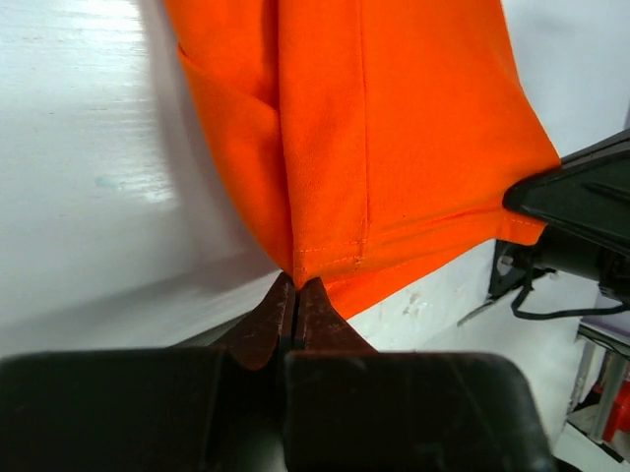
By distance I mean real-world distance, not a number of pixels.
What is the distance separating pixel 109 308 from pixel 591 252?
1.254 feet

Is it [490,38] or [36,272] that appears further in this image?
[490,38]

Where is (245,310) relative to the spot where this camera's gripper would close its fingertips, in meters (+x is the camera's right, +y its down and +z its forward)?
(-0.029, 0.017, 0.037)

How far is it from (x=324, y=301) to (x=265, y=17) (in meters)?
0.099

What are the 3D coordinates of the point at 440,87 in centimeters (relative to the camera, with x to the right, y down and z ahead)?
(5.4, -6.8, 16.9)

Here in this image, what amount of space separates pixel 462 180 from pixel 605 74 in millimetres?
395

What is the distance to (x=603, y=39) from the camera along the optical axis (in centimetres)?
39.6

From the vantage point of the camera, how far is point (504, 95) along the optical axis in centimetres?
18.5

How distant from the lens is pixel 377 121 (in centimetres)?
15.2

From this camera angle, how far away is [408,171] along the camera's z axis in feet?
0.524

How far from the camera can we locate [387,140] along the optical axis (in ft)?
0.506

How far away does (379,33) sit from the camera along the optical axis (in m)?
0.150

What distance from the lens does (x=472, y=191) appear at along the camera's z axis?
0.593 ft

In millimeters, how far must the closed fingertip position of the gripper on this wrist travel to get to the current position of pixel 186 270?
50

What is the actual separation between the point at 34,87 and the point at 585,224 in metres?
0.232

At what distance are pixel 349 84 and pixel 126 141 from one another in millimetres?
83

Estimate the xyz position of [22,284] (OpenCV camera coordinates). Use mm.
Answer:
(-96, 14, 124)

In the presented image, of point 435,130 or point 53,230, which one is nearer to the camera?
point 53,230

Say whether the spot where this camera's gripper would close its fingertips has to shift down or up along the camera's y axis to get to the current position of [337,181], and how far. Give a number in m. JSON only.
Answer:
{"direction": "up", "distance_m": 0.038}

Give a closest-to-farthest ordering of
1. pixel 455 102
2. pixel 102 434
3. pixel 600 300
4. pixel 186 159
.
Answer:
1. pixel 102 434
2. pixel 186 159
3. pixel 455 102
4. pixel 600 300

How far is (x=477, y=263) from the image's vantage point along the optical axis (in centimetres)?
33.2

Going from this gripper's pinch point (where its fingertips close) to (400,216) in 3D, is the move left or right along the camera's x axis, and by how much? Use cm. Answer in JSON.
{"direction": "right", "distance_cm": 4.0}

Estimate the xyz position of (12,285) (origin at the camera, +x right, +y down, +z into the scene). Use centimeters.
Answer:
(-9.8, 1.4, 12.2)

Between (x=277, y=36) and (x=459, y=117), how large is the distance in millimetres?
89

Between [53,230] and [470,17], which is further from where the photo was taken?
[470,17]

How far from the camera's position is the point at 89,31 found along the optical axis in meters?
0.118

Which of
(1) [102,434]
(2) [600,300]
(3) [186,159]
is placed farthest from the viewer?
(2) [600,300]
